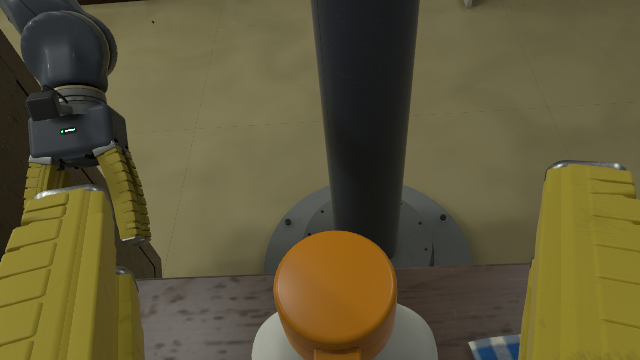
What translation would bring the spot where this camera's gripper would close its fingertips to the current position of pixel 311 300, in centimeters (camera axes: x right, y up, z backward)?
(-0.4, -2.1, -0.1)

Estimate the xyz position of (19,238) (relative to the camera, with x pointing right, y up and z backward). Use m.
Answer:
(-0.071, -0.014, -0.113)

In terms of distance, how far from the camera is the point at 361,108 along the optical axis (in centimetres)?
71.8

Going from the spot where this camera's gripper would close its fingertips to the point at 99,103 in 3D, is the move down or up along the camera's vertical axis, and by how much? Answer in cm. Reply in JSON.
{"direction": "up", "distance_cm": 10.4}

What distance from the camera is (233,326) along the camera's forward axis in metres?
0.369

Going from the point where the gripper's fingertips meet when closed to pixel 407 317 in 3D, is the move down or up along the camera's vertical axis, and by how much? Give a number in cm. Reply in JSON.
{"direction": "down", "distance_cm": 3.8}

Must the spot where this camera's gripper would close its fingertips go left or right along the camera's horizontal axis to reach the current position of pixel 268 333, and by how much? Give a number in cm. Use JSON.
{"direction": "left", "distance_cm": 2.2}

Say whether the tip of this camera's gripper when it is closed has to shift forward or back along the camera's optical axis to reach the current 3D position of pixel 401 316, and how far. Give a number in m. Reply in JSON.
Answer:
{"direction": "forward", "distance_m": 0.038}

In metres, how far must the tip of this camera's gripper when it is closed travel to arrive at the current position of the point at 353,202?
0.774

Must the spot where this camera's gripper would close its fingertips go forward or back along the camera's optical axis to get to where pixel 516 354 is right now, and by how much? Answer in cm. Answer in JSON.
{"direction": "forward", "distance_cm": 19.0}

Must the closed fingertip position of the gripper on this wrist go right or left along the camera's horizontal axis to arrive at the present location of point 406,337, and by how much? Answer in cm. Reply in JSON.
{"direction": "right", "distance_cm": 3.1}

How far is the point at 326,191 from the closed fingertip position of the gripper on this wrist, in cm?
124.1

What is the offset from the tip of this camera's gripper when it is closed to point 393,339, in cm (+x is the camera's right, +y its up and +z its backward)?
(2.5, -4.1, -2.7)

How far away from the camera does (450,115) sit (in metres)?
1.600

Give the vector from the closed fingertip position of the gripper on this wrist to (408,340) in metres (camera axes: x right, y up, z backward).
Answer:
(0.032, -0.044, -0.035)

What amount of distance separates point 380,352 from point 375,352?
0.52 inches

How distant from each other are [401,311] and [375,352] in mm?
34

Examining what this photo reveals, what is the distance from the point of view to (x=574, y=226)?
0.102 metres

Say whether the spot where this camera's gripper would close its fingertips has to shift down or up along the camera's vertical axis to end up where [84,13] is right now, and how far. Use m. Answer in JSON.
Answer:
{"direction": "up", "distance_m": 0.215}

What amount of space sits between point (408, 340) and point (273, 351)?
0.170 ft
